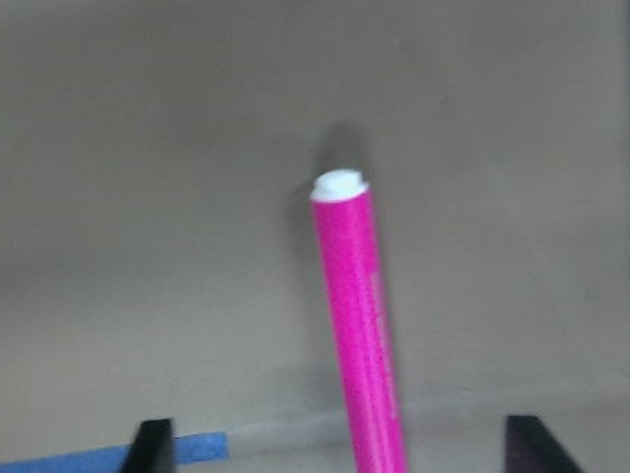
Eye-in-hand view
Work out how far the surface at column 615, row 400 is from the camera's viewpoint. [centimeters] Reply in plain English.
The camera is separated from the surface at column 615, row 400 by 20.6 cm.
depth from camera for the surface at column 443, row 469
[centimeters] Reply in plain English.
The surface at column 443, row 469 has a depth from the camera of 21.5 cm.
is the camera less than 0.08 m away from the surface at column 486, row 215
No
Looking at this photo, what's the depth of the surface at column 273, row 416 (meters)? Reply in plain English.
The surface at column 273, row 416 appears at a camera distance of 0.211 m.
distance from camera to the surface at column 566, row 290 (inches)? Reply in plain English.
The surface at column 566, row 290 sits 7.7 in from the camera.
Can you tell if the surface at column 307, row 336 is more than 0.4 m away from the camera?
No
